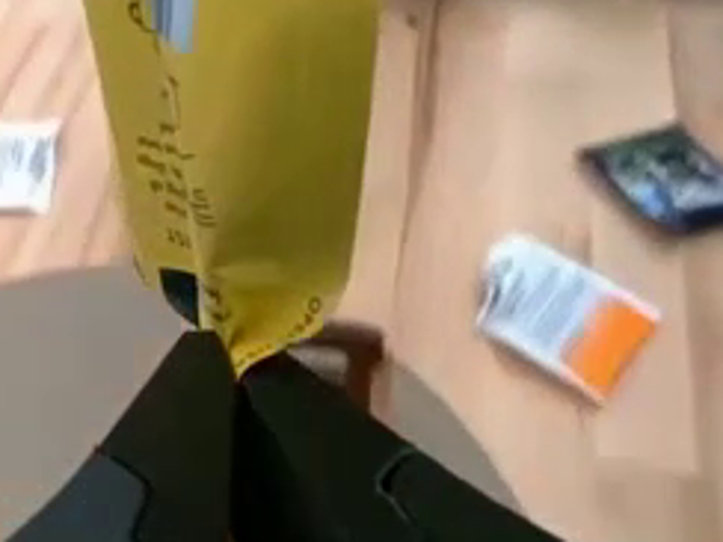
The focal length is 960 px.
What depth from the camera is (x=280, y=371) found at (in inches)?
3.69

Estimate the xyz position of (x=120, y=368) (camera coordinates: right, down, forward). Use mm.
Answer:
(-116, 48, 453)

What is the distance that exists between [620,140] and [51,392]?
13.25 inches

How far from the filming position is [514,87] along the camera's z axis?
0.598m

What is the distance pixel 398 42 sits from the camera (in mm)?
622

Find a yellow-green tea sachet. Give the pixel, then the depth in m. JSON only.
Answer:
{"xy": [223, 4], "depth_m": 0.092}

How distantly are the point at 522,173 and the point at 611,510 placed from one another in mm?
195

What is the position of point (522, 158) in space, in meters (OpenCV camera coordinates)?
(0.085, -0.063, 0.560)

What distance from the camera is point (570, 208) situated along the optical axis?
53.8 centimetres

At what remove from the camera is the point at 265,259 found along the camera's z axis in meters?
0.104

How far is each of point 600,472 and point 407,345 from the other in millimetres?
98

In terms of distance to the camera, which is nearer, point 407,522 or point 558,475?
point 407,522

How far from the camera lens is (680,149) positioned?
564mm

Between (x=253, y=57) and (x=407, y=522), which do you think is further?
(x=253, y=57)

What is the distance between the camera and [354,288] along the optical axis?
1.622ft

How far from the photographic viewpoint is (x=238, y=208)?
0.332ft

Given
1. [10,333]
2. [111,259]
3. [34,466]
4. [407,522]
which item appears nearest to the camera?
[407,522]

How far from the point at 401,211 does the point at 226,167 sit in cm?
43.3
